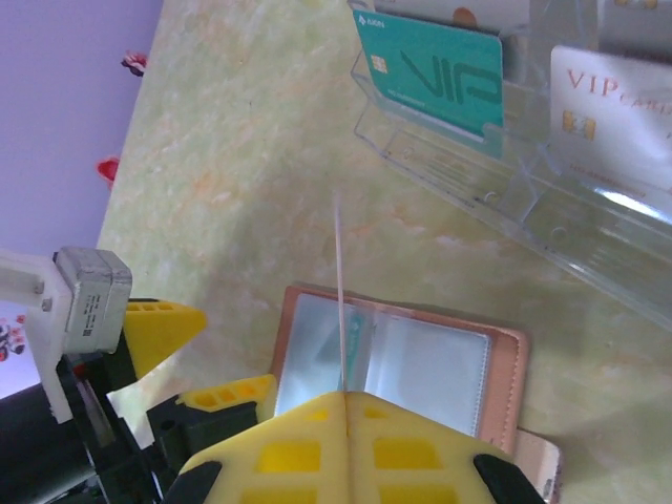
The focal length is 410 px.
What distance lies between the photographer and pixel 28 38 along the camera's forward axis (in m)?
0.554

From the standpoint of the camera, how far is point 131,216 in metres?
0.510

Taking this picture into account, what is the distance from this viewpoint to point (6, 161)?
21.78 inches

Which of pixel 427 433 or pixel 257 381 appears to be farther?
pixel 257 381

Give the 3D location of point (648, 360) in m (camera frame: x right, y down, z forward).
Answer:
(0.115, 0.040, 0.150)

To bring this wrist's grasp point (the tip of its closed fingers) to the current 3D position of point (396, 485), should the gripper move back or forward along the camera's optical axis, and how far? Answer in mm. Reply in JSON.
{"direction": "back", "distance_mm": 35}

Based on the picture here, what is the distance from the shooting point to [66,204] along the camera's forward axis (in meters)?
0.608

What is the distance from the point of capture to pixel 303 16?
345 mm

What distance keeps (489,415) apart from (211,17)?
0.502 m

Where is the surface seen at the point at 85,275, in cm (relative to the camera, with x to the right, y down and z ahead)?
(-11.6, 1.1, 18.6)

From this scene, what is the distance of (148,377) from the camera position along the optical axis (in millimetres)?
399

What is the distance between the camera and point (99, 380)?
8.45 inches

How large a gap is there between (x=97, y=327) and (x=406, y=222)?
0.555 ft

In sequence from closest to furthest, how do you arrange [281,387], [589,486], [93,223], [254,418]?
[589,486] < [254,418] < [281,387] < [93,223]

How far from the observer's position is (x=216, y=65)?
437 mm

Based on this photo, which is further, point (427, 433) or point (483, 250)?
point (483, 250)

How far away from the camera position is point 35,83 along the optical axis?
0.564 m

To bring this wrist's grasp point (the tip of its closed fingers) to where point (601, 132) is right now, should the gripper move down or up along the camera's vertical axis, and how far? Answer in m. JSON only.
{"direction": "up", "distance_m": 0.075}

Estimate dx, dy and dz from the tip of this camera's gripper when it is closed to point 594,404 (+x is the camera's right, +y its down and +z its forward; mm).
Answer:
(99, 23, 66)

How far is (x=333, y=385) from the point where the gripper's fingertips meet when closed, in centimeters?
15.4

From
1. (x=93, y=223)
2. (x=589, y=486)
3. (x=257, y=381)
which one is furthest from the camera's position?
(x=93, y=223)

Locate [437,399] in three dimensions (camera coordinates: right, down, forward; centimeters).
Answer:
(4.8, 7.2, 19.9)

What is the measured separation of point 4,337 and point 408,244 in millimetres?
636

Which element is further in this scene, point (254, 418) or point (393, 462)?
point (254, 418)

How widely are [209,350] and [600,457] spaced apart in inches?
10.97

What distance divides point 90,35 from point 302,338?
614 mm

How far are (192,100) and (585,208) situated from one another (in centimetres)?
42.3
